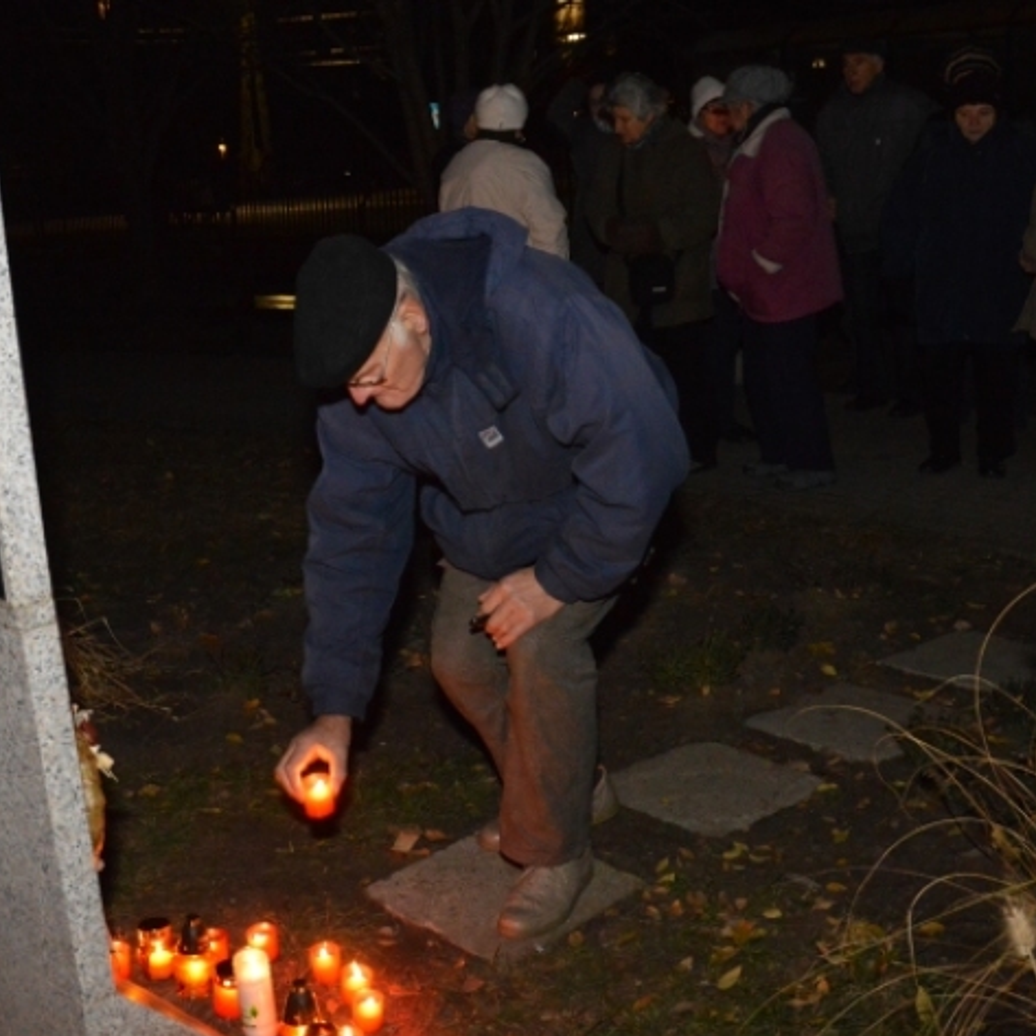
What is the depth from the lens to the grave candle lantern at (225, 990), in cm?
382.8
